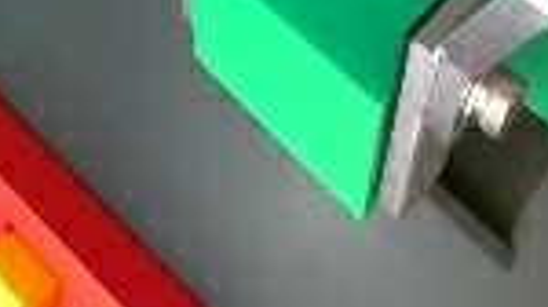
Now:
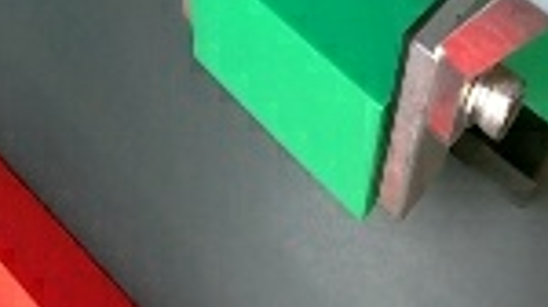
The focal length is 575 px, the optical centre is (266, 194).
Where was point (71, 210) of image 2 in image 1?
[130, 212]
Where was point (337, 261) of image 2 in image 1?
[360, 269]
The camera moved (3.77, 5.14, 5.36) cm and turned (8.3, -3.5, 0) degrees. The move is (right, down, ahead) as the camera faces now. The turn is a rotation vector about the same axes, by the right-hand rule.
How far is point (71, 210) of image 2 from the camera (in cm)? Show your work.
In image 1: (130, 212)
Lens distortion: small
Corrected for the turn = (130, 212) rotated by (-8.3, 3.5, 0) degrees = (165, 296)
Disparity in x = 165 - 71 = 94 px
Pixels from centre = 165 - 266 = -101 px
Depth = (focal length * move right - pixels from centre * move ahead) / disparity = (575 * 3.77 - (-101) * 5.36) / 94 = (2167.75 - (-541.36)) / 94 = 2709.11 / 94 = 28.8 cm
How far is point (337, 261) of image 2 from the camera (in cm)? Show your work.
In image 1: (360, 269)
Lens distortion: small, but non-square pixels can throw off triangulation
Depth: about 23.4 cm
